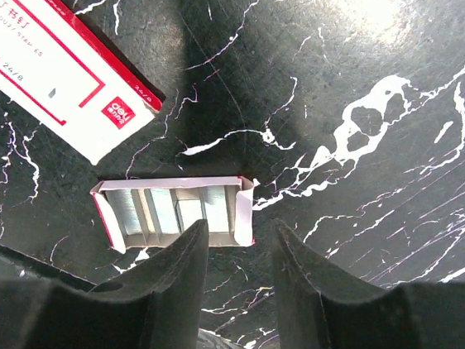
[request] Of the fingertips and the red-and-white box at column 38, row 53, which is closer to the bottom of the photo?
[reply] The fingertips are closer to the bottom edge than the red-and-white box at column 38, row 53.
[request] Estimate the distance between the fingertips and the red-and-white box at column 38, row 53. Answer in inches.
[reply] Around 4.0 in to the red-and-white box at column 38, row 53.
